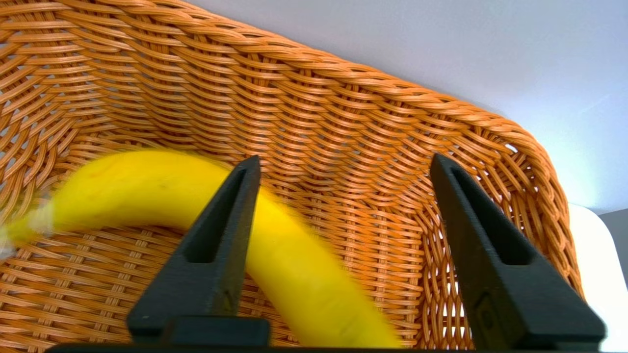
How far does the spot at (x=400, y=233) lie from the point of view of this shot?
~8.3in
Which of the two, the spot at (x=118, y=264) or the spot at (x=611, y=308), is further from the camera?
The spot at (x=611, y=308)
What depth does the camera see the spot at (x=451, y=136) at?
~6.7in
